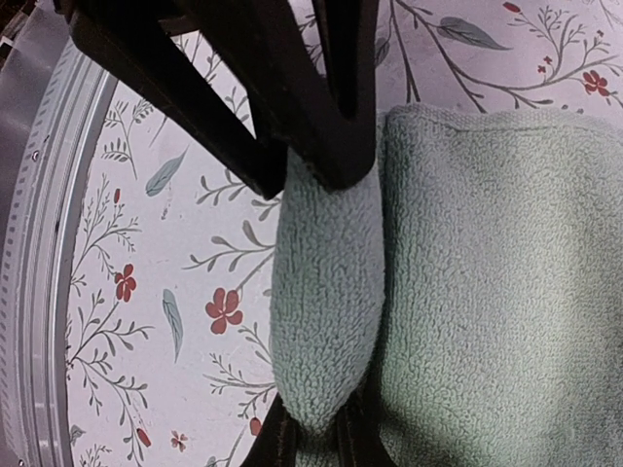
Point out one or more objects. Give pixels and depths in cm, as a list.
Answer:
- roll [326,292]: 8.0 cm
- metal rail [39,292]: 17.9 cm

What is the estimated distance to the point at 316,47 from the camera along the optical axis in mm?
133

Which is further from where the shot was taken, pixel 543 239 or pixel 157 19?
pixel 543 239

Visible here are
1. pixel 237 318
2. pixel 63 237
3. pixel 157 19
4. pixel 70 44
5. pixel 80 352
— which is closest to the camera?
pixel 157 19

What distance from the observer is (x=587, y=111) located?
0.09 meters

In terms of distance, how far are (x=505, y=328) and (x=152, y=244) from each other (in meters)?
0.15

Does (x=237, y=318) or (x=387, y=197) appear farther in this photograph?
(x=237, y=318)

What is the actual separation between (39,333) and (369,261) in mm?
237

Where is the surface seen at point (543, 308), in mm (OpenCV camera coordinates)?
(69, 23, 81)

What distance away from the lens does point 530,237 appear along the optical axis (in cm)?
8.7

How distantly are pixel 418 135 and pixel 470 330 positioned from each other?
0.205ft

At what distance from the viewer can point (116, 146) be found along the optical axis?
169mm

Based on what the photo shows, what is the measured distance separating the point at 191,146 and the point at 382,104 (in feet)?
0.29

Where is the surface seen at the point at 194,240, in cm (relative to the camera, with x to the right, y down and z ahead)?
(-5.1, 0.4, 13.5)

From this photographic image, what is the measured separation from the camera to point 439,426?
8.2cm

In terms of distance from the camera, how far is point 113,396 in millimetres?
139

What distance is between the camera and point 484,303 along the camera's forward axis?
87 millimetres

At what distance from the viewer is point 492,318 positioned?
0.09 m
